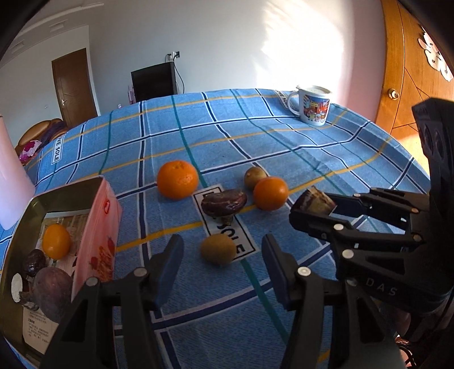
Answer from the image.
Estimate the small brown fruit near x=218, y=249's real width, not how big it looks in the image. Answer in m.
roughly 0.028 metres
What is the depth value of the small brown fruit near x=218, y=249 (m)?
roughly 0.124 metres
